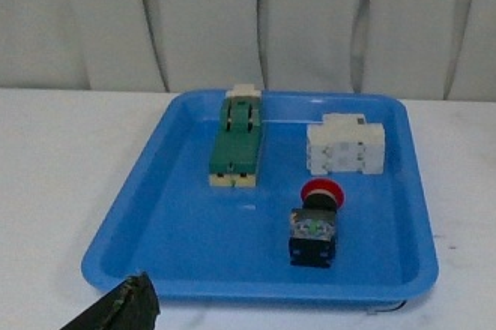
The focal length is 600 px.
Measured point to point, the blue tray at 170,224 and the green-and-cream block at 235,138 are 4.6 inches apart.
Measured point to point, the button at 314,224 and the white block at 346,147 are 5.2 inches apart.
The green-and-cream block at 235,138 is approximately 1.8 inches in width.
